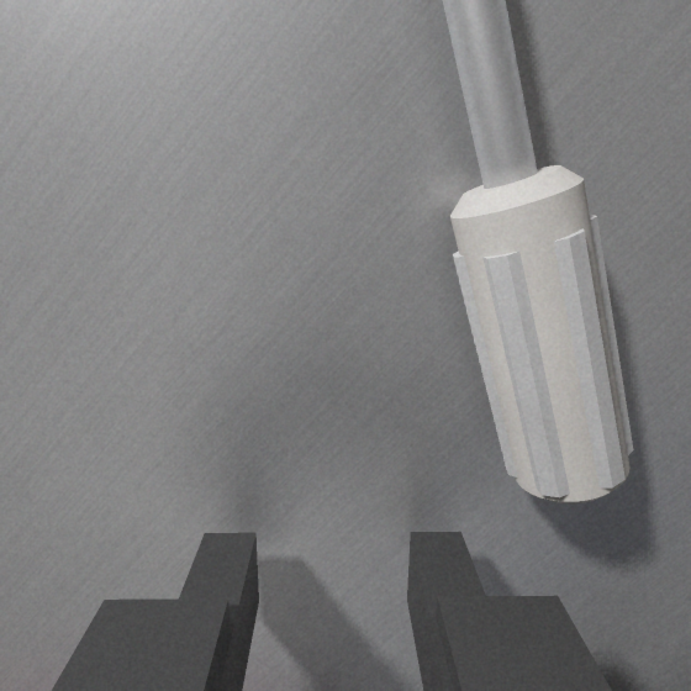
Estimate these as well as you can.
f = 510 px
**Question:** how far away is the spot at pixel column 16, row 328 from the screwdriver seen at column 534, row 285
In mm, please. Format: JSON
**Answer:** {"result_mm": 104}

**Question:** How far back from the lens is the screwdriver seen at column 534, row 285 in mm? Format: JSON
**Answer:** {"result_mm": 83}

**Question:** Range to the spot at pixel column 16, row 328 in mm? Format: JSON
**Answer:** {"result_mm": 108}

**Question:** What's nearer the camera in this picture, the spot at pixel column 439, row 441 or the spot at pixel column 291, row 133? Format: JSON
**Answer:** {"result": "spot at pixel column 291, row 133"}

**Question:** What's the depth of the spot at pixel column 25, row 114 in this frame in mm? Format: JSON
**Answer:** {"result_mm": 95}

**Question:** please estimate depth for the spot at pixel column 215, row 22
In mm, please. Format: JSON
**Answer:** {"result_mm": 91}

